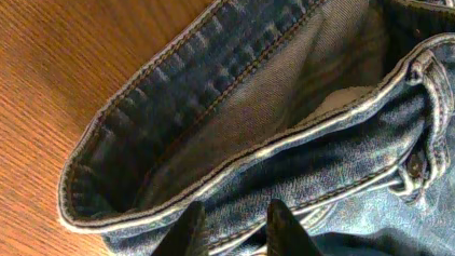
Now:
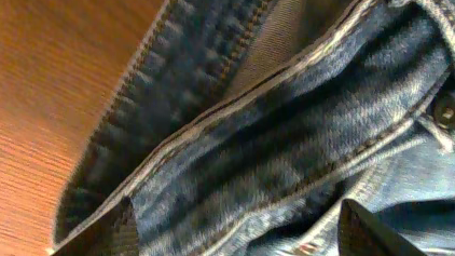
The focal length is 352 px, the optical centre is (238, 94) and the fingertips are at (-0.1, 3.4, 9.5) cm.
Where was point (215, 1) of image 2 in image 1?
[240, 28]
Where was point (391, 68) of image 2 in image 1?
[394, 126]
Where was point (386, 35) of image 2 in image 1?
[396, 101]
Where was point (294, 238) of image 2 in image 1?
[256, 247]
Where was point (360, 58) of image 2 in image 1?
[378, 114]
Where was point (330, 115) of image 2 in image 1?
[354, 150]
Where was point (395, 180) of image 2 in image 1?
[336, 212]
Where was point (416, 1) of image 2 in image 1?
[425, 85]
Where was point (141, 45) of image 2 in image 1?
[169, 46]
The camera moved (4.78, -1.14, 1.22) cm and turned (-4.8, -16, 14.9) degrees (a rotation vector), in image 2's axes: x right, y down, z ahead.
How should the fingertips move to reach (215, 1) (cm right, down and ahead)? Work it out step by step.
Match in image 1: (240, 28)
Lens distortion: small
Without the rotation = (240, 28) rotated by (4.8, 16, -14.9) degrees = (319, -17)
Parallax in x = 319 - 215 = 104 px
Pixels from centre = 319 - 238 = 81 px
Depth = (focal length · move right - pixels from centre · move ahead) / parallax = (352 · 4.78 - 81 · 1.22) / 104 = (1682.56 - 98.82) / 104 = 1583.74 / 104 = 15.2 cm
Right of the camera = (x - centre x) · depth / focal length = (215 - 238) · 15.2 / 352 = -1.0 cm
Down from the camera = (y - centre y) · depth / focal length = (1 - 94) · 15.2 / 352 = -4.0 cm
From the fingertips = (right, down, depth) - fingertips = (-1.0, -4.0, 15.2) - (-0.1, 3.4, 9.5) = (-0.9, -7.4, 5.7) cm
If I closed now, would that point be between the fingertips? no
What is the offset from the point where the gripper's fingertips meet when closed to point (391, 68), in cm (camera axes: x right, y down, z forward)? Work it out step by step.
Match in image 1: (394, 126)
Lens distortion: small
Without the rotation = (394, 126) rotated by (4.8, 16, -14.9) degrees = (531, 36)
Parallax in x = 531 - 391 = 140 px
Pixels from centre = 531 - 238 = 293 px
Depth = (focal length · move right - pixels from centre · move ahead) / parallax = (352 · 4.78 - 293 · 1.22) / 140 = (1682.56 - 357.46) / 140 = 1325.1 / 140 = 9.5 cm
Right of the camera = (x - centre x) · depth / focal length = (391 - 238) · 9.5 / 352 = 4.1 cm
Down from the camera = (y - centre y) · depth / focal length = (68 - 94) · 9.5 / 352 = -0.7 cm
From the fingertips = (right, down, depth) - fingertips = (4.1, -0.7, 9.5) - (-0.1, 3.4, 9.5) = (4.2, -4.1, 0.0) cm
If I closed now, would that point be between the fingertips? no
